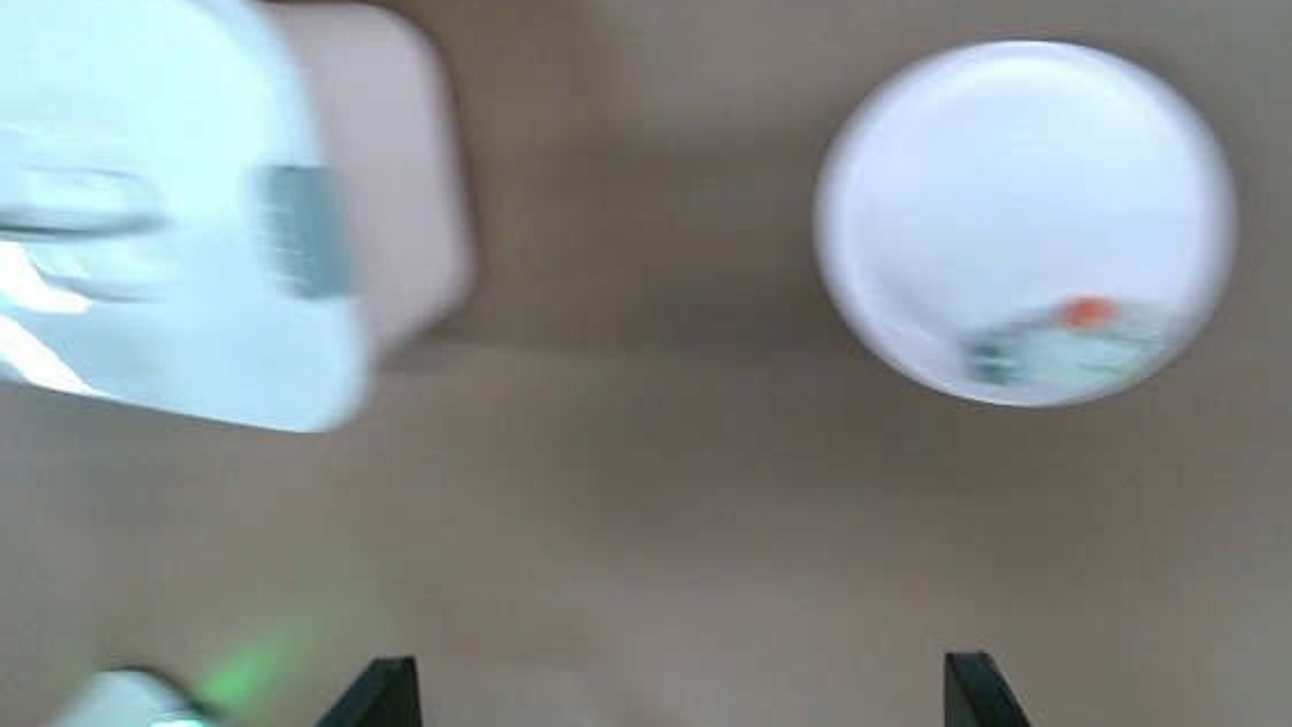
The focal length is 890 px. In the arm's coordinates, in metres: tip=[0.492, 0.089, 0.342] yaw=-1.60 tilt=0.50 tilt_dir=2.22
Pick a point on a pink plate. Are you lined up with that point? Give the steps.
Pink plate: pixel (1014, 180)
Where the gripper would land: (971, 208)
Offset right in the picture: about 0.019 m
Offset up in the picture: about 0.017 m
Picture right, in the arm's axes = (cos(yaw), sin(yaw)) = (cos(-1.60), sin(-1.60)) = (-0.029, -1.000)
Picture up, in the arm's axes = (-sin(yaw), cos(yaw)) = (1.000, -0.029)
Move = offset right * picture right + offset up * picture up = 0.019 * (-0.029, -1.000) + 0.017 * (1.000, -0.029) = (0.016, -0.019) m
New position = tip + move = (0.492, 0.089) + (0.016, -0.019) = (0.508, 0.070) m
Length of the move = sqrt(0.016^2 + (-0.019)^2) = 0.025 m
Lined up (within 0.02 m)? 0.025 >= 0.02, so no
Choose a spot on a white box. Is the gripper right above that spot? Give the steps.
White box: pixel (141, 247)
Where the gripper would land: (971, 208)
Offset right in the picture: about -0.404 m
Offset up in the picture: about -0.020 m
Picture right, in the arm's axes = (cos(yaw), sin(yaw)) = (cos(-1.60), sin(-1.60)) = (-0.029, -1.000)
Picture up, in the arm's axes = (-sin(yaw), cos(yaw)) = (1.000, -0.029)
Move = offset right * picture right + offset up * picture up = -0.404 * (-0.029, -1.000) + (-0.020) * (1.000, -0.029) = (-0.008, 0.405) m
New position = tip + move = (0.492, 0.089) + (-0.008, 0.405) = (0.484, 0.494) m
Length of the move = sqrt((-0.008)^2 + 0.405^2) = 0.405 m
Lined up (within 0.02 m)? 0.405 >= 0.02, so no
